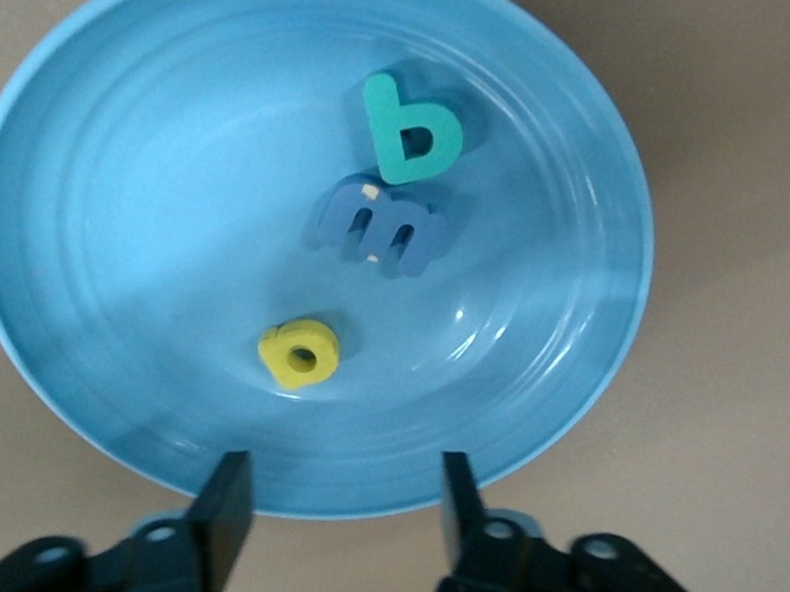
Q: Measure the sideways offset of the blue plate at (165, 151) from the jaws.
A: left by 5 cm
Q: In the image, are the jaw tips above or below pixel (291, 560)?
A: above
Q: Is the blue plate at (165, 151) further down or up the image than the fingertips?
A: up
